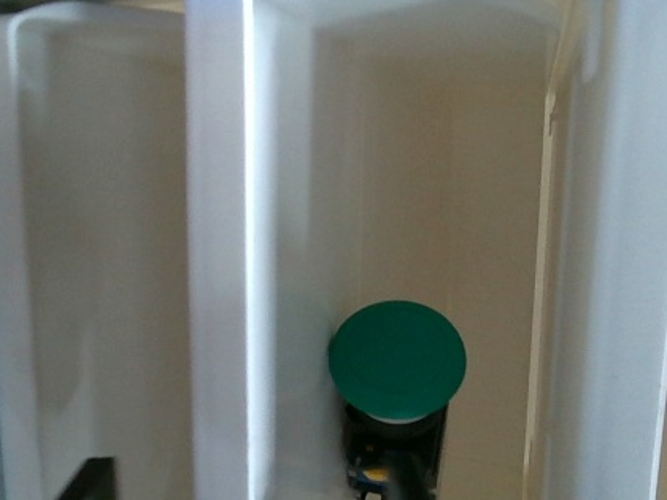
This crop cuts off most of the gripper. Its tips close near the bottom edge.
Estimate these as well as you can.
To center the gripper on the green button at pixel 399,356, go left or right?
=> Easy: right.
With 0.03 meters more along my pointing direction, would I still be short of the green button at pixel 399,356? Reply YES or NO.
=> NO
